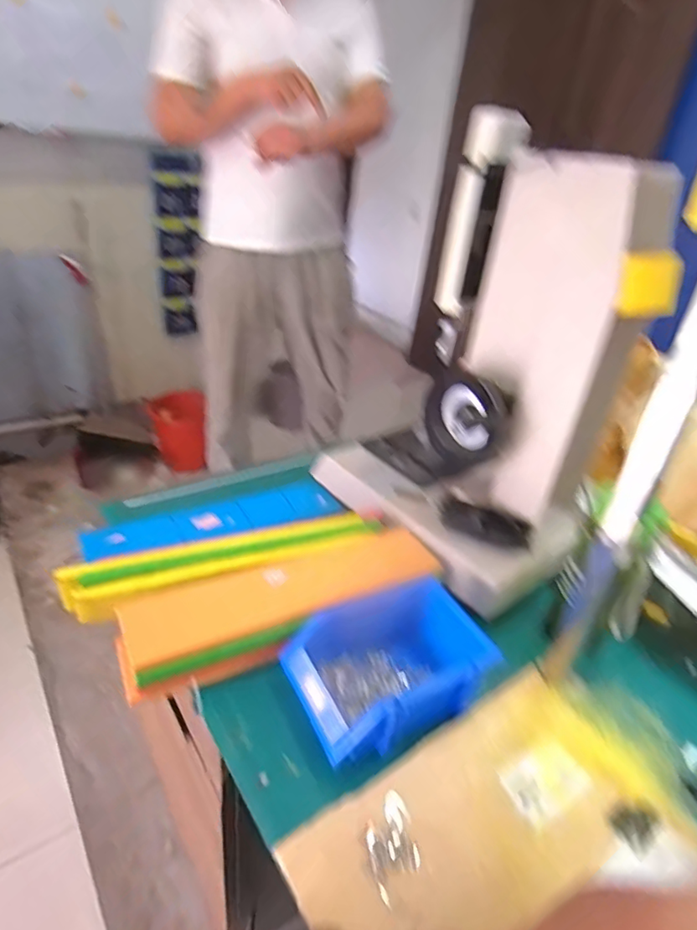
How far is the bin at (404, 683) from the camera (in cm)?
53.7
